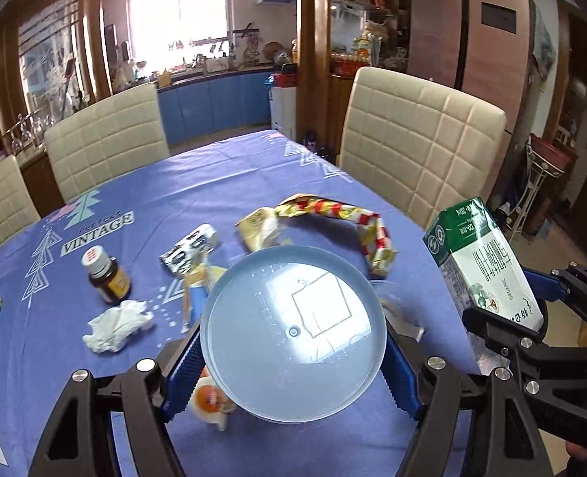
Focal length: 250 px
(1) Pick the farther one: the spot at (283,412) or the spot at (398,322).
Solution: the spot at (398,322)
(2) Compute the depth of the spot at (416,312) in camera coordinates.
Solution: about 24 centimeters
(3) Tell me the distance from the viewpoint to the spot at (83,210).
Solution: about 40 centimeters
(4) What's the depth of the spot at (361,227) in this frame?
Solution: about 29 centimeters
